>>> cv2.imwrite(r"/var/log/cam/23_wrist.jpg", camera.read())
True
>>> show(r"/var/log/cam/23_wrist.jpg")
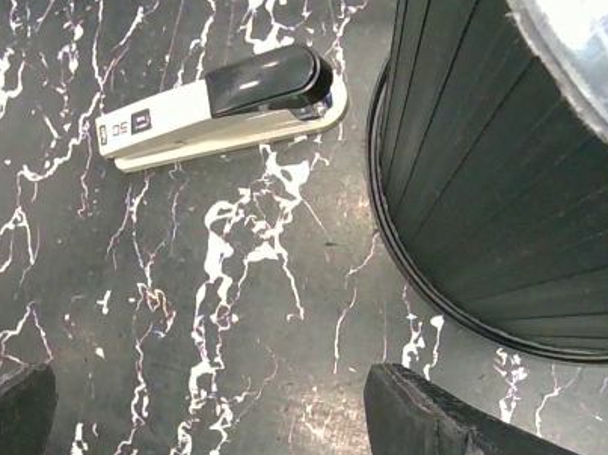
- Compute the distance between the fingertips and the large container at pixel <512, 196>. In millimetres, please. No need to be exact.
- 81 mm.
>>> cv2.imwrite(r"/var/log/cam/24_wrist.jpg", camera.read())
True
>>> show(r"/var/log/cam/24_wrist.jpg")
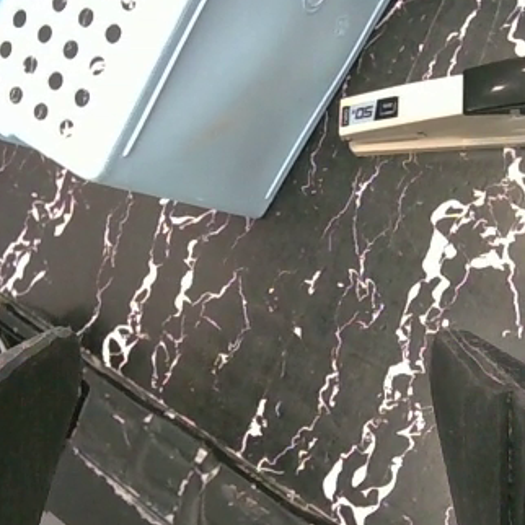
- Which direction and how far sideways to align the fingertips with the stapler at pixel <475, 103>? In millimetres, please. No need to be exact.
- Right 110 mm.
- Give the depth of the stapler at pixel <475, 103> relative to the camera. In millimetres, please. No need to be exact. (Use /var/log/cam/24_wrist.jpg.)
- 336 mm.
